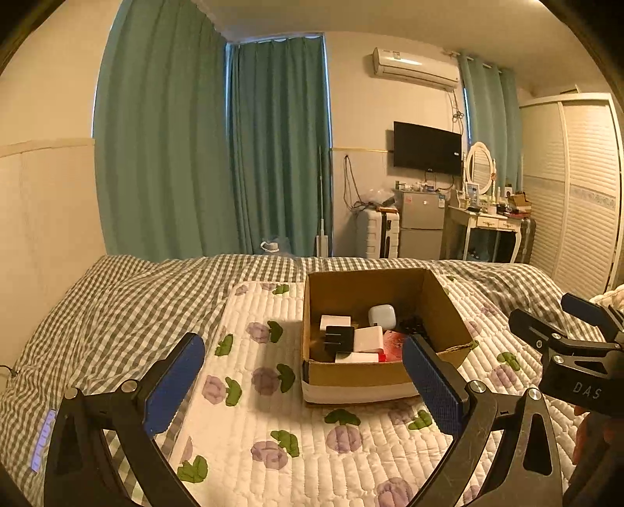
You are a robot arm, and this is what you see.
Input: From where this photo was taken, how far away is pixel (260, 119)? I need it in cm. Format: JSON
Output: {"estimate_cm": 196.2}
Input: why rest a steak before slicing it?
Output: Resting lets the juices settle, so less runs out when you cut it.
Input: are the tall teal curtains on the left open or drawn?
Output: drawn shut
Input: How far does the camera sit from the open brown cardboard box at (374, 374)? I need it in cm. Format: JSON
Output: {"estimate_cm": 24.1}
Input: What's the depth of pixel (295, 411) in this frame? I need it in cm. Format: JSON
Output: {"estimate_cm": 28.4}
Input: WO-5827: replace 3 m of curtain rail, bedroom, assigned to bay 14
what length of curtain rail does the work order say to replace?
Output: The work order says 3 m of curtain rail.
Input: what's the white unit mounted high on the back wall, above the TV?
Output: It's a wall-mounted air conditioner.
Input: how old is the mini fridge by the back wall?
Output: Can't tell its age from the photo.
